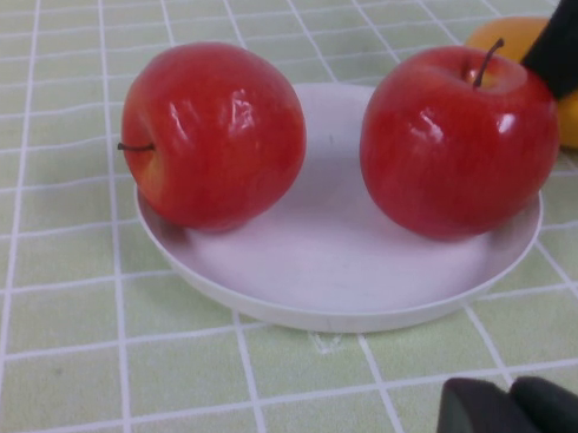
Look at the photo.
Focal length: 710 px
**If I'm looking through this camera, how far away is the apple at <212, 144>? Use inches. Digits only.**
11.1

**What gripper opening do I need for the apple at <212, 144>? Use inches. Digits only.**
3.1

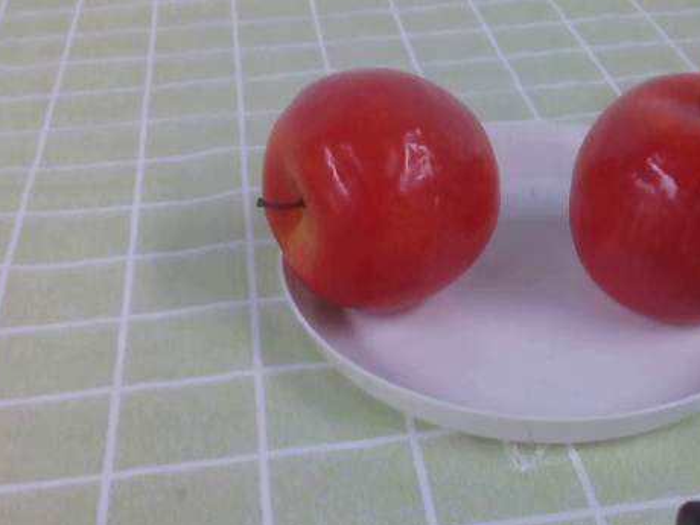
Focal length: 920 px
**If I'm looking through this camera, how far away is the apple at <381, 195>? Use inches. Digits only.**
11.1

